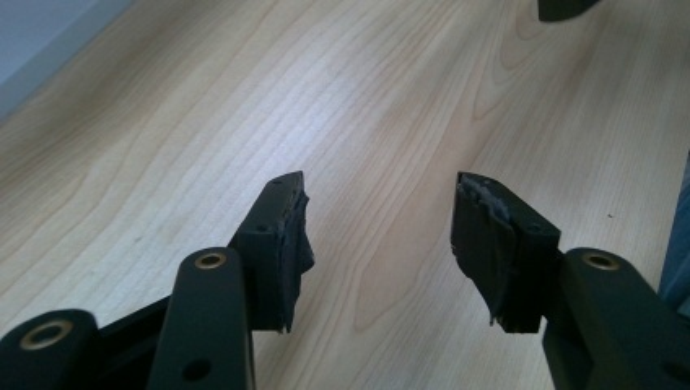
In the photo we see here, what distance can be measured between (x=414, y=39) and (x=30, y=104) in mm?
190

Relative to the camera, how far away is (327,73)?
0.185m

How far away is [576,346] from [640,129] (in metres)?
0.218

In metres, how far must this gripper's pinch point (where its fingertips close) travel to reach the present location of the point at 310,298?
0.060

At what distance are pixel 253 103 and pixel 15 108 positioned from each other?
9.8 centimetres

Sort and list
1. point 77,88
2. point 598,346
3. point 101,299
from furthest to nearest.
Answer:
point 77,88 → point 101,299 → point 598,346

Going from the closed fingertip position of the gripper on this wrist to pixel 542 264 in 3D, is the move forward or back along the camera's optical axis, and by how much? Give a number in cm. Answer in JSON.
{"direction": "back", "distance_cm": 3.9}

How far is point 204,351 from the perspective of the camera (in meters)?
0.050

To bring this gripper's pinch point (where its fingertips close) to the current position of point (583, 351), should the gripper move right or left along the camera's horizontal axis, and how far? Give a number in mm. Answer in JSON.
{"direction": "right", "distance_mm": 33}

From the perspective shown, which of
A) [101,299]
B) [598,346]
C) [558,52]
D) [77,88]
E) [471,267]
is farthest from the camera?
[558,52]

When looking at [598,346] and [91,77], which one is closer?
[598,346]

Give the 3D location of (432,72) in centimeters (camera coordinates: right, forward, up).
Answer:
(4.9, 19.9, 7.0)

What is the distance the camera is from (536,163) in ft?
0.634

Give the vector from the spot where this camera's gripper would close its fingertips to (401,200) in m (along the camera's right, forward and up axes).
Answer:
(0.017, 0.059, -0.001)

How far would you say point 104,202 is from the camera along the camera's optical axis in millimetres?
144

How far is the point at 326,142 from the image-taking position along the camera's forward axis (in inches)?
6.78

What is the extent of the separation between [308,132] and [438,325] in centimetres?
10.7

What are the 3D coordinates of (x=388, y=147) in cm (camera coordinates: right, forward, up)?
(2.2, 17.8, 2.4)

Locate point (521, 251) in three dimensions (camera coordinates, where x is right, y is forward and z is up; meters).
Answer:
(0.036, 0.072, -0.011)

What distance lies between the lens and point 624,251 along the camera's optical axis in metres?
0.187

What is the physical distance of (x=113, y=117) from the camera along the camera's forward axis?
155 millimetres

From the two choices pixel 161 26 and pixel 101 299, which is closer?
pixel 101 299

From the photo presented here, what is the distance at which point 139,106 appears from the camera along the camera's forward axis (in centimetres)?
15.9

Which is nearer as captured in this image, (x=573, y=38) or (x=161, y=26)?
(x=161, y=26)

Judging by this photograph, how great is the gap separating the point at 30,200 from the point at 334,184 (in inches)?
4.83

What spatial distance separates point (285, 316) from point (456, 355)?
0.105 meters

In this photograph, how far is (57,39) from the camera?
0.498 ft
